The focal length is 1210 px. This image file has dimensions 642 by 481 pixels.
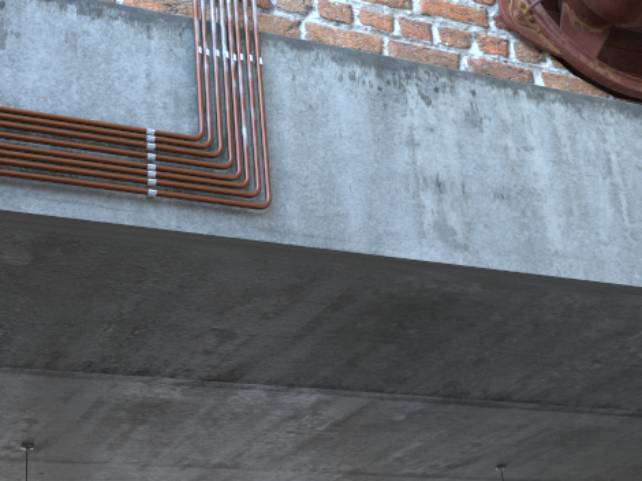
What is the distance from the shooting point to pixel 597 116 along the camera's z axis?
3.90 metres

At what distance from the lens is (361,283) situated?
3463 mm

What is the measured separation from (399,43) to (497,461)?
13.9 feet

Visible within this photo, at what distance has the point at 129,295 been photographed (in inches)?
134

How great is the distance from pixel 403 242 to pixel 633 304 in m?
0.89

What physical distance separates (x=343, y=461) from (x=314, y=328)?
355cm

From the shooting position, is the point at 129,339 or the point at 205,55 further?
the point at 129,339

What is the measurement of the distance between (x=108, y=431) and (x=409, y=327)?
2.85 m

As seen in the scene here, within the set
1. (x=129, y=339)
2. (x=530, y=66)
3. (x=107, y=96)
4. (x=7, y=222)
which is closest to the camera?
(x=7, y=222)

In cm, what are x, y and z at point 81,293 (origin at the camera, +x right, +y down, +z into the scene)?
(-67, 15, 335)

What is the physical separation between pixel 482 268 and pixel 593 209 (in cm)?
50

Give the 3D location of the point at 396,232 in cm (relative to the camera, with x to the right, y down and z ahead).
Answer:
(21, -2, 335)

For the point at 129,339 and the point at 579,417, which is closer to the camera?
the point at 129,339

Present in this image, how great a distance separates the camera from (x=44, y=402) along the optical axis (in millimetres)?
5704

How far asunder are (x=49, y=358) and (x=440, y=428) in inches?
130

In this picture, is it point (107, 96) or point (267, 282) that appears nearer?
point (107, 96)

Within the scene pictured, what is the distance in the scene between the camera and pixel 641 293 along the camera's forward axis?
3720 mm

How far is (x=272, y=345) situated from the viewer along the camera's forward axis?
3866mm

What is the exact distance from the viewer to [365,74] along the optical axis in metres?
3.54

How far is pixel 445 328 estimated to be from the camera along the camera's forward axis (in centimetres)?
386

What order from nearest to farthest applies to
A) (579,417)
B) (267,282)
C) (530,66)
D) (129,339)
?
(267,282), (129,339), (530,66), (579,417)

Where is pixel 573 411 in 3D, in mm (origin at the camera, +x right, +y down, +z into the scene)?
(1354, 921, 6601)

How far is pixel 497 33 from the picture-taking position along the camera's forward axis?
13.2ft
